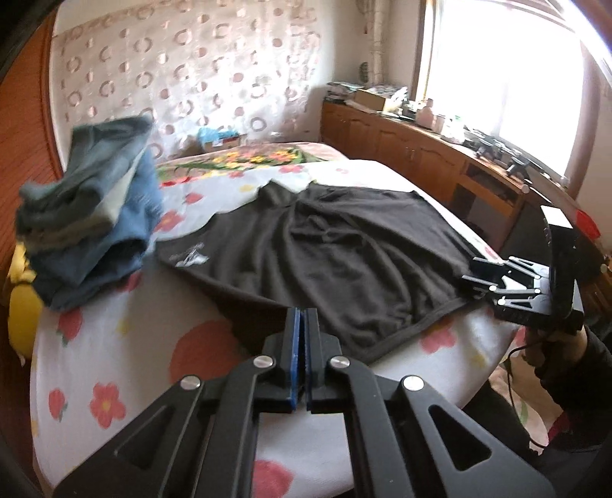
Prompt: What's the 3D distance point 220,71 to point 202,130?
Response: ~530 mm

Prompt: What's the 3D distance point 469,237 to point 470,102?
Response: ~1692 mm

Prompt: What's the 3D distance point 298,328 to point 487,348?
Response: ~224 mm

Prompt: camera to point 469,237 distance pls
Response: ~325 mm

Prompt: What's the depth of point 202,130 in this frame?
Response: ~1622 mm

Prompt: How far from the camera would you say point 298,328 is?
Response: ~104 mm

